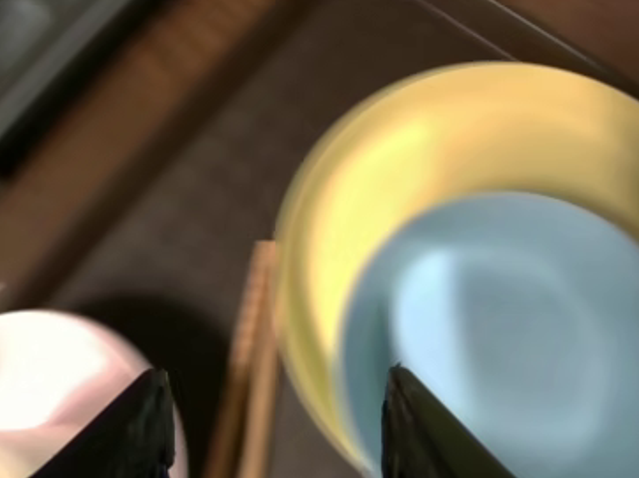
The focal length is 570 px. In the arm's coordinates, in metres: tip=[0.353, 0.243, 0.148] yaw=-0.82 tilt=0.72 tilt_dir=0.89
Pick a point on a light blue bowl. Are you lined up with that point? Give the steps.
Light blue bowl: pixel (512, 298)
Going straight down, the gripper lands at: (314, 392)
Error right in the image ≈ 0.083 m
Error up in the image ≈ 0.038 m
Image right, in the arm's axes = (cos(yaw), sin(yaw)) = (cos(-0.82), sin(-0.82)) = (0.682, -0.731)
Image up, in the arm's axes = (-sin(yaw), cos(yaw)) = (0.731, 0.682)
Move = error right · image right + error up · image up = 0.083 · (0.682, -0.731) + 0.038 · (0.731, 0.682) = (0.084, -0.035) m
Target = tip + move = (0.353, 0.243) + (0.084, -0.035) = (0.437, 0.208) m
Length of the move = √(0.084² + (-0.035)²) = 0.091 m
Lined up (within 0.02 m)? 0.091 ≥ 0.02, so no
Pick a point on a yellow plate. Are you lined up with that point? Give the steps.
Yellow plate: pixel (489, 124)
Going straight down, the gripper lands at: (314, 392)
Error right in the image ≈ 0.081 m
Error up in the image ≈ 0.115 m
Image right, in the arm's axes = (cos(yaw), sin(yaw)) = (cos(-0.82), sin(-0.82)) = (0.682, -0.731)
Image up, in the arm's axes = (-sin(yaw), cos(yaw)) = (0.731, 0.682)
Move = error right · image right + error up · image up = 0.081 · (0.682, -0.731) + 0.115 · (0.731, 0.682) = (0.139, 0.019) m
Target = tip + move = (0.353, 0.243) + (0.139, 0.019) = (0.492, 0.262) m
Length of the move = √(0.139² + 0.019²) = 0.140 m
Lined up (within 0.02 m)? 0.140 ≥ 0.02, so no
